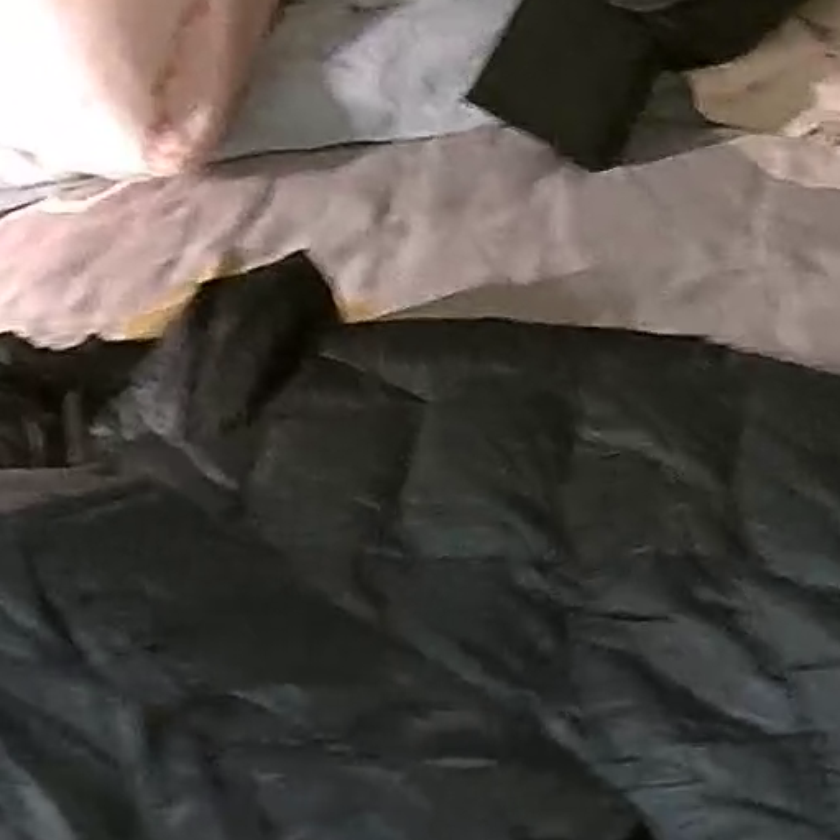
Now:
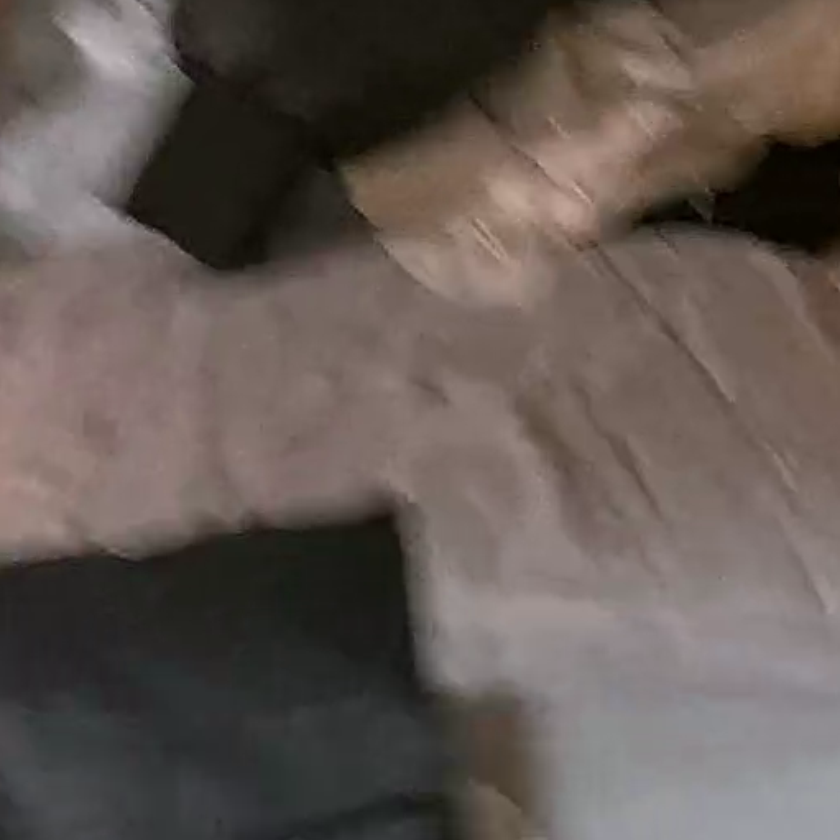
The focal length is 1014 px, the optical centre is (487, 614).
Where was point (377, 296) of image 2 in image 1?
[733, 183]
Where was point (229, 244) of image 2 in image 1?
[588, 134]
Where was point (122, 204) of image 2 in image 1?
[472, 101]
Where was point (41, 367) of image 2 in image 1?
[426, 239]
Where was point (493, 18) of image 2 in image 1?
out of view
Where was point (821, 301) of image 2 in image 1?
out of view
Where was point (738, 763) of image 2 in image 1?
out of view
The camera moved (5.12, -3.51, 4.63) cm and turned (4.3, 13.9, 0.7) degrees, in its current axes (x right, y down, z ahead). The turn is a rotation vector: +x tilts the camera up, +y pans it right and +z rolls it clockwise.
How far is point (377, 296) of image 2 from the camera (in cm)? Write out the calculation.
Same point in image 1: (733, 183)
Lens distortion: too large to triangulate
Depth ≈ 43.9 cm
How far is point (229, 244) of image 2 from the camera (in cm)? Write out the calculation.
Same point in image 1: (588, 134)
Lens distortion: too large to triangulate
Depth ≈ 44.7 cm
